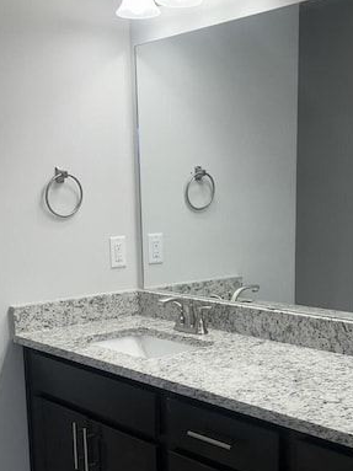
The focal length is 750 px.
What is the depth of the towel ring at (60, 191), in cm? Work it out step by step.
Opposite edges: (60, 167), (60, 221)
Physical size ≈ 18.6 cm
Size in pixels = 221 − 167 = 54 px
Depth = focal length × physical size / size in pixels = 750 × 18.6 / 54 = 258.3 cm
